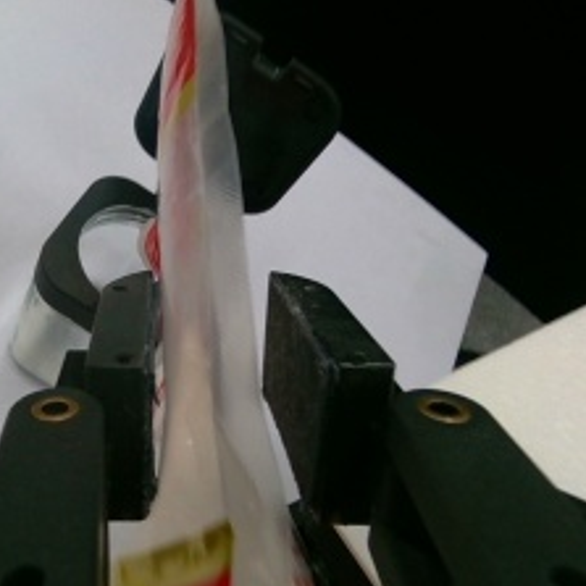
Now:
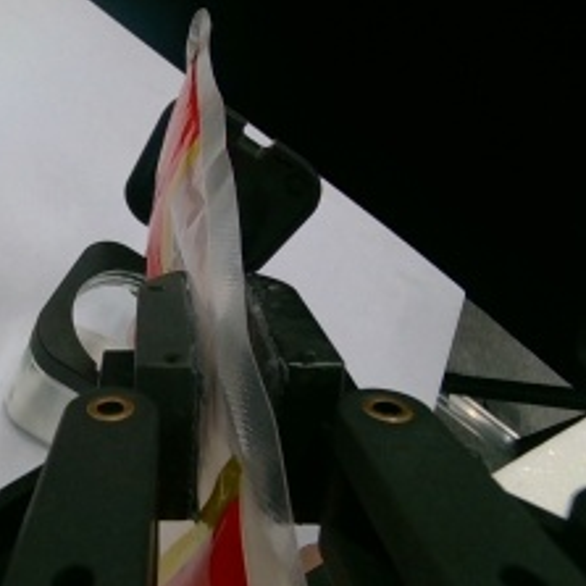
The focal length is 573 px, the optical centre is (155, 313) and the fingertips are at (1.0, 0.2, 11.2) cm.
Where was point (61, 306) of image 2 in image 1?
[66, 238]
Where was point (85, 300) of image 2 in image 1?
[89, 240]
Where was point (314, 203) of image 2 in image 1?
[332, 132]
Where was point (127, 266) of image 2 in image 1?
[135, 202]
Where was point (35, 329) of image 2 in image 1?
[39, 264]
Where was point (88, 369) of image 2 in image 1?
[93, 303]
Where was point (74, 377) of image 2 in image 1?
[81, 310]
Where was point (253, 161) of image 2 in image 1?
[268, 83]
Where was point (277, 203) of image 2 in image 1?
[294, 130]
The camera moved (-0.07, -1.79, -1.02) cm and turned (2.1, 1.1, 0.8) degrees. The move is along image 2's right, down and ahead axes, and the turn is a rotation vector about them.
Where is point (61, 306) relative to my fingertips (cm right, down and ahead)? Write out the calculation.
Same point in image 1: (66, 238)
Lens distortion: small
Without the rotation = (66, 238) rotated by (-2.1, -1.1, -0.8) degrees = (54, 260)
Disparity in y = 260 − 306 = -46 px
Pixels from centre = 260 − 313 = -53 px
Depth = (focal length × move down − pixels from centre × move ahead) / disparity = (573 × (-1.79) − (-53) × (-1.02)) / (-46) = (-1025.67 − 54.06) / (-46) = -1079.73 / (-46) = 23.5 cm
Right of the camera = (x − centre x) × depth / focal length = (61 − 155) × 23.5 / 573 = -3.9 cm
Down from the camera = (y − centre y) × depth / focal length = (306 − 313) × 23.5 / 573 = -0.3 cm
Offset = (right, down, depth) − fingertips = (-3.9, -0.3, 23.5) − (1.0, 0.2, 11.2) = (-4.9, -0.5, 12.3) cm
If I closed now, would that point be between the fingertips? no
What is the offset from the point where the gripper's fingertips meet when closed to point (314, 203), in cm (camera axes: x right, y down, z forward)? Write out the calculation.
Same point in image 1: (332, 132)
Lens distortion: small
Without the rotation = (332, 132) rotated by (-2.1, -1.1, -0.8) degrees = (316, 153)
Disparity in y = 153 − 203 = -50 px
Pixels from centre = 153 − 313 = -160 px
Depth = (focal length × move down − pixels from centre × move ahead) / disparity = (573 × (-1.79) − (-160) × (-1.02)) / (-50) = (-1025.67 − 163.2) / (-50) = -1188.87 / (-50) = 23.8 cm
Right of the camera = (x − centre x) × depth / focal length = (314 − 155) × 23.8 / 573 = 6.6 cm
Down from the camera = (y − centre y) × depth / focal length = (203 − 313) × 23.8 / 573 = -4.6 cm
Offset = (right, down, depth) − fingertips = (6.6, -4.6, 23.8) − (1.0, 0.2, 11.2) = (5.6, -4.8, 12.6) cm
If I closed now, would that point be between the fingertips? no
